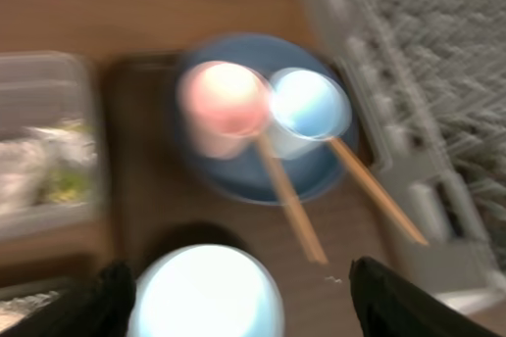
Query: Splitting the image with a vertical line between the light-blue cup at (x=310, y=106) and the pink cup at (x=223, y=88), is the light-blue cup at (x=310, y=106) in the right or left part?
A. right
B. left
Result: A.
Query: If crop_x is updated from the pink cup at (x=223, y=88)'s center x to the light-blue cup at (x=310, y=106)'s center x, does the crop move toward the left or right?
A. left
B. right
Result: B.
